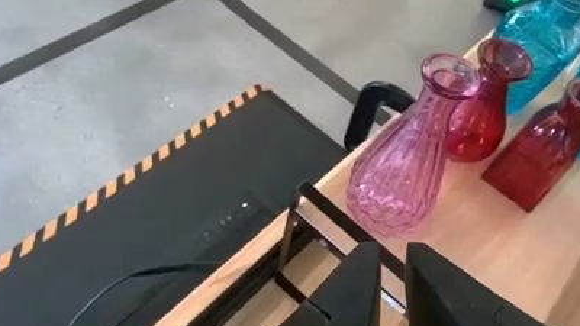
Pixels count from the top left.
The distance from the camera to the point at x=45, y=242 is 1.364 m.
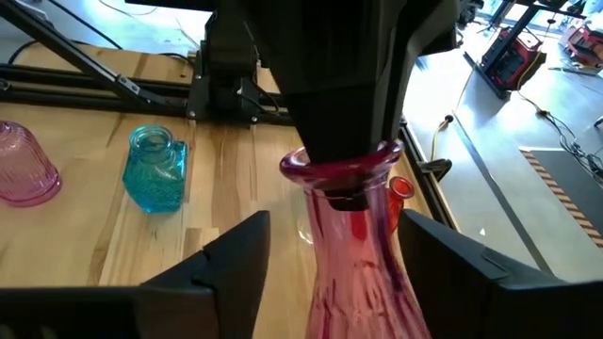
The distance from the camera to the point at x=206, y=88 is 0.573 m.
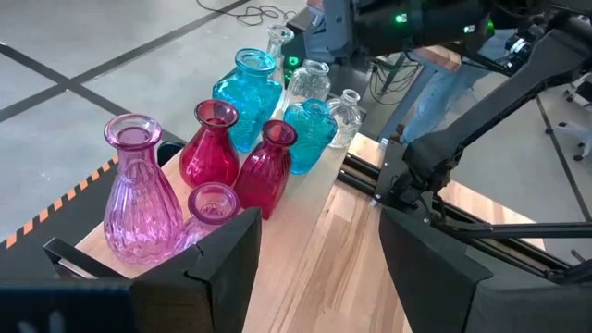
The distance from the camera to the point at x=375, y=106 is 2.455 m.
